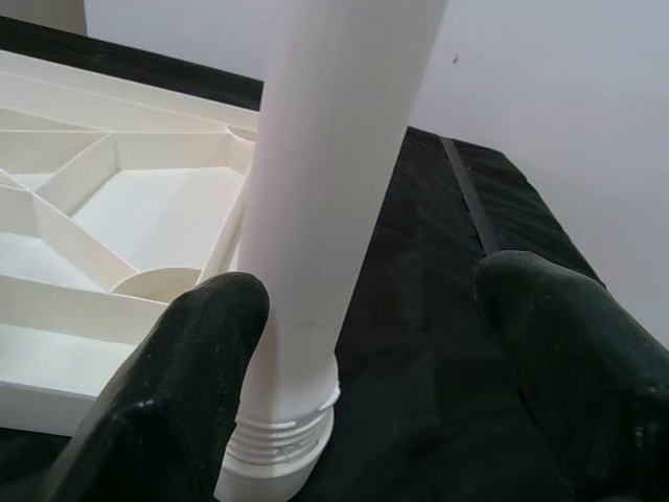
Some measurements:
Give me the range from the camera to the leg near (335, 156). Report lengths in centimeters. 9.1
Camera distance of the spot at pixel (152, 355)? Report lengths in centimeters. 6.2
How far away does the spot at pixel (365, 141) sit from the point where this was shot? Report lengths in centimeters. 9.2
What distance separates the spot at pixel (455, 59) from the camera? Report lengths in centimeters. 51.9
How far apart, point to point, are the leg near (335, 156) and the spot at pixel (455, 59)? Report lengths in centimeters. 49.9
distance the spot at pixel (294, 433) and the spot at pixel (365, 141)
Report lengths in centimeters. 8.7
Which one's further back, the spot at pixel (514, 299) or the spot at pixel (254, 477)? spot at pixel (254, 477)
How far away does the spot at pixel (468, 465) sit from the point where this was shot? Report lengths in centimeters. 15.5
